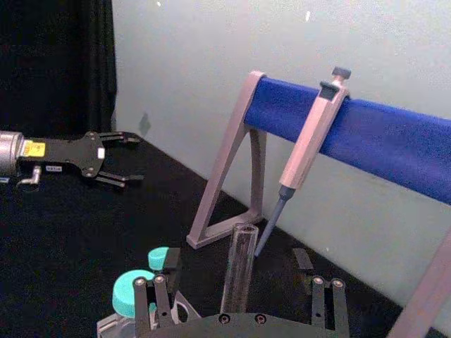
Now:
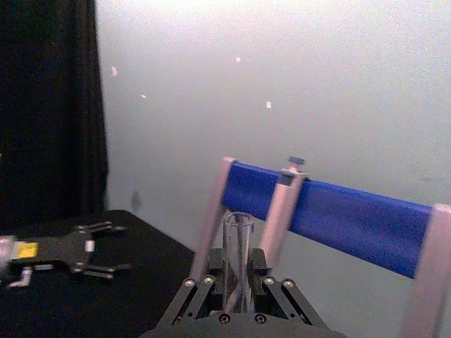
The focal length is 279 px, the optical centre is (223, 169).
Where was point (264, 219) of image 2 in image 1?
[294, 140]
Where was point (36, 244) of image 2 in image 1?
[44, 145]
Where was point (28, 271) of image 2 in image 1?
[39, 170]
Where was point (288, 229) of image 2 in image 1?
[320, 151]
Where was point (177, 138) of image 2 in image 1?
[195, 55]
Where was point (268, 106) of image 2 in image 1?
[308, 17]
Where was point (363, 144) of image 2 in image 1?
[417, 67]
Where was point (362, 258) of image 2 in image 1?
[401, 185]
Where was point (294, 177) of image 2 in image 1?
[337, 90]
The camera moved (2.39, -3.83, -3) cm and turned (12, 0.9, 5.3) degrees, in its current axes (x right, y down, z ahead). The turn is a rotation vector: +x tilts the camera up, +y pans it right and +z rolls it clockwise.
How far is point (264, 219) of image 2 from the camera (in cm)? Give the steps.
In image 1: (294, 140)
Lens distortion: small
Corrected for the turn = (294, 140) rotated by (-12, -0.9, -5.3) degrees = (289, 192)
Parallax in y = 192 − 219 = -27 px
Pixels from centre = 192 − 169 = 23 px
Depth = (focal length × move down − pixels from centre × move ahead) / parallax = (279 × (-3.83) − 23 × (-3)) / (-27) = (-1068.57 − (-69)) / (-27) = -999.57 / (-27) = 37.0 cm
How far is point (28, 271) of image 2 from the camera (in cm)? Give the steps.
In image 1: (39, 170)
Lens distortion: small
Corrected for the turn = (39, 170) rotated by (-12, -0.9, -5.3) degrees = (31, 248)
Parallax in y = 248 − 271 = -23 px
Pixels from centre = 248 − 169 = 79 px
Depth = (focal length × move down − pixels from centre × move ahead) / parallax = (279 × (-3.83) − 79 × (-3)) / (-23) = (-1068.57 − (-237)) / (-23) = -831.57 / (-23) = 36.2 cm
